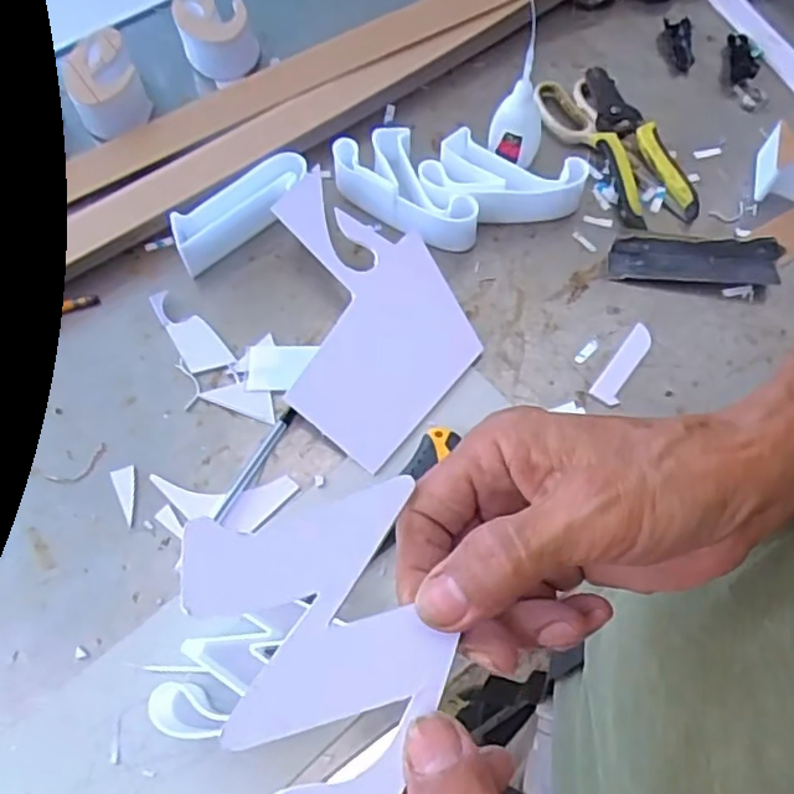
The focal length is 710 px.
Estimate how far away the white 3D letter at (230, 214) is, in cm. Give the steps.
Opposite edges: (175, 246), (306, 171)
True size ≈ 12.7 cm
Size in pixels = √((306 − 175)² + (246 − 171)²) = 151 px
Depth = focal length × true size ÷ size in pixels = 710 × 12.7 ÷ 151 = 59.7 cm
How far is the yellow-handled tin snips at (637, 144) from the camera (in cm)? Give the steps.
Opposite edges: (583, 81), (699, 207)
True size ≈ 15.3 cm
Size in pixels = √((699 − 583)² + (207 − 81)²) = 171 px
Depth = focal length × true size ÷ size in pixels = 710 × 15.3 ÷ 171 = 63.5 cm
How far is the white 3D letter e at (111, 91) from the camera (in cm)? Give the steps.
Opposite edges: (83, 39), (125, 133)
True size ≈ 9.5 cm
Size in pixels = √((125 − 83)² + (133 − 39)²) = 103 px
Depth = focal length × true size ÷ size in pixels = 710 × 9.5 ÷ 103 = 65.5 cm
